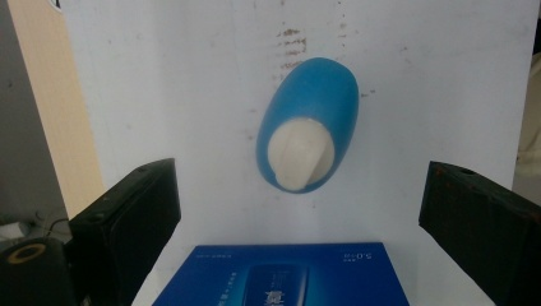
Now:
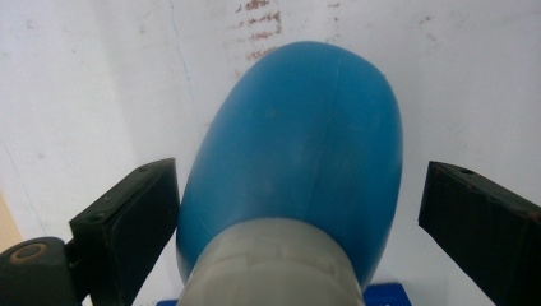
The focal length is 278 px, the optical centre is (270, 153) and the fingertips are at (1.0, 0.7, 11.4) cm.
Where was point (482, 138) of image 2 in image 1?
[444, 134]
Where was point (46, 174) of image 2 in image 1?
[130, 140]
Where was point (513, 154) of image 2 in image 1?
[467, 147]
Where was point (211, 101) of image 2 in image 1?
[254, 95]
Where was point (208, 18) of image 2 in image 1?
[258, 39]
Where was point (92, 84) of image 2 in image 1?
[174, 79]
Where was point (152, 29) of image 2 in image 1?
[219, 44]
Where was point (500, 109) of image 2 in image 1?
[456, 113]
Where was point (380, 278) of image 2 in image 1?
[365, 237]
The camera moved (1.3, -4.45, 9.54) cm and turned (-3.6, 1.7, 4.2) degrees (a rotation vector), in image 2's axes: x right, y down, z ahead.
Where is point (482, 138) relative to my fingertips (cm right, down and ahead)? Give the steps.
Same point in image 1: (444, 134)
Lens distortion: small
Without the rotation = (444, 134) rotated by (3.6, -1.7, -4.2) degrees = (432, 105)
Disparity in x = 432 − 482 = -50 px
Pixels from centre = 432 − 270 = 162 px
Depth = (focal length × move right − pixels from centre × move ahead) / disparity = (278 × 1.3 − 162 × 9.54) / (-50) = (361.4 − 1545.48) / (-50) = -1184.08 / (-50) = 23.7 cm
Right of the camera ≈ 18.3 cm
Down from the camera ≈ -1.3 cm
Offset = (right, down, depth) − fingertips = (18.3, -1.3, 23.7) − (1.0, 0.7, 11.4) = (17.3, -2.0, 12.3) cm
Is that point where the fingertips would close? no
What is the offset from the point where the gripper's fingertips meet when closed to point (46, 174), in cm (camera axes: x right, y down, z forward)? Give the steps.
Same point in image 1: (130, 140)
Lens distortion: small
Without the rotation = (130, 140) rotated by (3.6, -1.7, -4.2) degrees = (118, 133)
Disparity in x = 118 − 46 = 72 px
Pixels from centre = 118 − 270 = -152 px
Depth = (focal length × move right − pixels from centre × move ahead) / disparity = (278 × 1.3 − (-152) × 9.54) / 72 = (361.4 − (-1450.08)) / 72 = 1811.48 / 72 = 25.2 cm
Right of the camera ≈ -20.6 cm
Down from the camera ≈ 1.9 cm
Offset = (right, down, depth) − fingertips = (-20.6, 1.9, 25.2) − (1.0, 0.7, 11.4) = (-21.6, 1.2, 13.8) cm
Is that point where the fingertips would close? no
